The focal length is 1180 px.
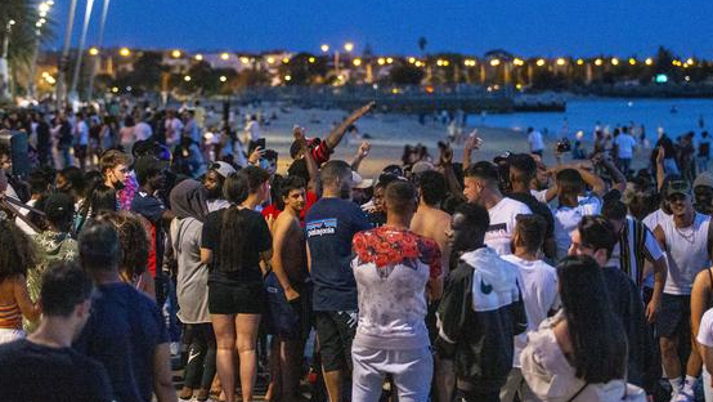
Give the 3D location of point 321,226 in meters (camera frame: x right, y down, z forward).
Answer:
(-0.25, 0.18, 8.46)

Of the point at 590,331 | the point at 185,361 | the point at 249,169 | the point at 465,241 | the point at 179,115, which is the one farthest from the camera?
the point at 179,115

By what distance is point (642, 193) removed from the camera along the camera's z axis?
10842 mm

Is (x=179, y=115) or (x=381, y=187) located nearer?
(x=381, y=187)

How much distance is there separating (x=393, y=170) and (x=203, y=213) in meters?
2.36

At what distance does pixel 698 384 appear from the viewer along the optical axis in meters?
9.94

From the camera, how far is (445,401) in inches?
346

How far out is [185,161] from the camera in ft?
64.5

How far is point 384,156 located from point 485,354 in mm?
35180

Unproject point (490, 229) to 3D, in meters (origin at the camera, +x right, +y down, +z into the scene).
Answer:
(0.91, 0.20, 7.99)

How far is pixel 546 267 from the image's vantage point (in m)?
6.99

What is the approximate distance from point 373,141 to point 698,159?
892 inches

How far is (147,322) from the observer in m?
5.42

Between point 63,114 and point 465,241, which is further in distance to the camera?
point 63,114

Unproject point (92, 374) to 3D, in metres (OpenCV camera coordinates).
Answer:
(-0.99, 0.65, 4.43)

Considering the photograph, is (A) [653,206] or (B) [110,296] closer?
(B) [110,296]

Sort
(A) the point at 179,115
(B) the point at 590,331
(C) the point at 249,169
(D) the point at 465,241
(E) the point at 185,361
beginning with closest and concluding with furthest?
1. (B) the point at 590,331
2. (D) the point at 465,241
3. (C) the point at 249,169
4. (E) the point at 185,361
5. (A) the point at 179,115

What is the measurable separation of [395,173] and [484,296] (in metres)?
4.66

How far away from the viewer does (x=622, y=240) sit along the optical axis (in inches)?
343

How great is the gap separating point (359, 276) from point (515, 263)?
0.95 metres

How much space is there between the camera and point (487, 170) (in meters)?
8.19

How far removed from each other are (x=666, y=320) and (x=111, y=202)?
4515 mm

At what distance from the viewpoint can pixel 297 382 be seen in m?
9.56
